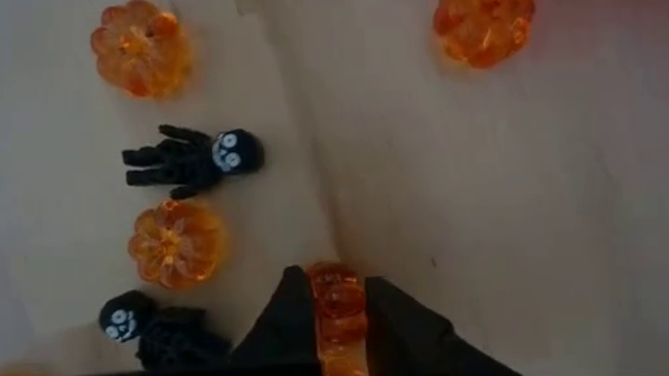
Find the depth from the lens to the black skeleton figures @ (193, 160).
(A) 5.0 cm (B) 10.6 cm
(B)
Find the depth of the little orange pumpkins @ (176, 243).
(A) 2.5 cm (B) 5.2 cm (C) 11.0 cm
(C)
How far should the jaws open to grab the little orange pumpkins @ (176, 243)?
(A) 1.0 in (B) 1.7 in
(A)
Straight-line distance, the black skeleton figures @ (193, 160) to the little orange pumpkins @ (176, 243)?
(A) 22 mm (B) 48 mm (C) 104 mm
(A)
